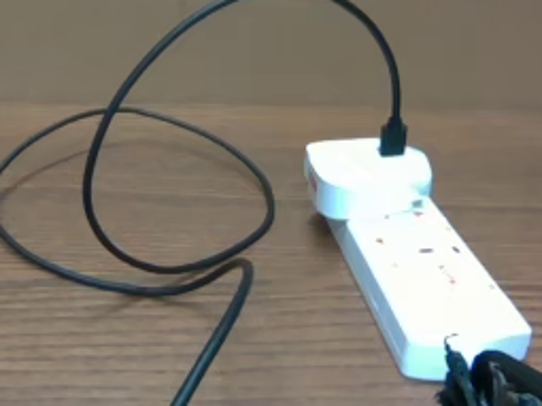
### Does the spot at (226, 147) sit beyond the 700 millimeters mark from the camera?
No.

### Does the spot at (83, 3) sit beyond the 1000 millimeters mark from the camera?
No.

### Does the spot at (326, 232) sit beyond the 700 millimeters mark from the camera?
No.

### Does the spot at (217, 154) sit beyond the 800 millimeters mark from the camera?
No.

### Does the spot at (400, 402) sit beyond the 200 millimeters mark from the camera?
Yes.

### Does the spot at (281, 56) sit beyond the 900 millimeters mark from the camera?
No.

